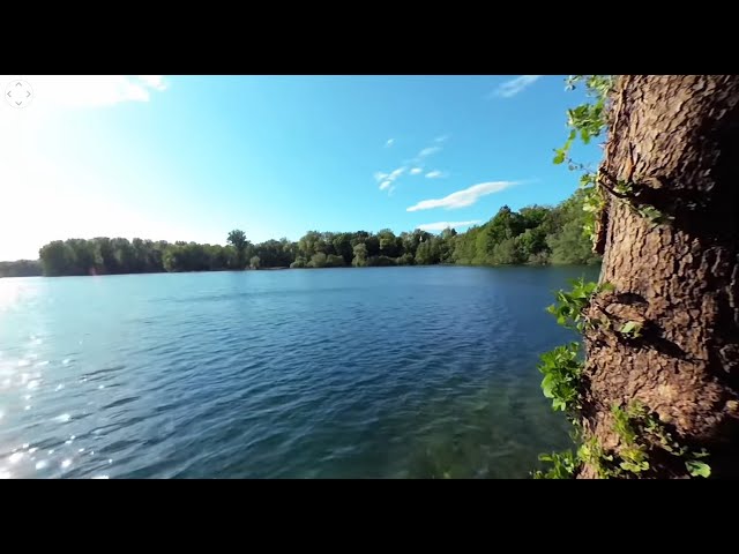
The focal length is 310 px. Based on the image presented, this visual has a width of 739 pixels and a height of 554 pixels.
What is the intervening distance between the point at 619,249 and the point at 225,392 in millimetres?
9305

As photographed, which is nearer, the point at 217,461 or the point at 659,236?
the point at 659,236

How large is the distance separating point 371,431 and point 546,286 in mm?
27463

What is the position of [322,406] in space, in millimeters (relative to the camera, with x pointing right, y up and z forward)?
(-1148, -3188, 7504)

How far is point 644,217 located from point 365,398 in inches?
283

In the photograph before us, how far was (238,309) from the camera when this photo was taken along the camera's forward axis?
2355 centimetres

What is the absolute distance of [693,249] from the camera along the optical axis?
162 centimetres

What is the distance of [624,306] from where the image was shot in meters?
1.85

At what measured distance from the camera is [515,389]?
791cm

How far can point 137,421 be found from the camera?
722 cm

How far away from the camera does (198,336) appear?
15336mm

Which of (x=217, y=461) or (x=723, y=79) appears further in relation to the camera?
(x=217, y=461)

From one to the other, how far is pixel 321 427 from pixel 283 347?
6713mm

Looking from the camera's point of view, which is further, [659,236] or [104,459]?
[104,459]

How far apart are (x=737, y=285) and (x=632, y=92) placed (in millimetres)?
1198

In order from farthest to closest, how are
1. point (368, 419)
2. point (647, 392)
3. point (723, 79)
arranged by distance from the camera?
point (368, 419) > point (647, 392) > point (723, 79)

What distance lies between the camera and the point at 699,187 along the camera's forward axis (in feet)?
5.17

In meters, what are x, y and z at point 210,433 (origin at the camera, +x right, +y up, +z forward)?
(-3.39, -3.34, 6.52)

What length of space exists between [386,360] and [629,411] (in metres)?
9.08

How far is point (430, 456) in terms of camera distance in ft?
17.9

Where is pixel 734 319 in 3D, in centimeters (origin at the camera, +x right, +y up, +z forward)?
(188, -22, 157)

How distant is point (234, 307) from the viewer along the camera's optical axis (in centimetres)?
2481

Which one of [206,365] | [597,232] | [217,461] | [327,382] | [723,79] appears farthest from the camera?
[206,365]
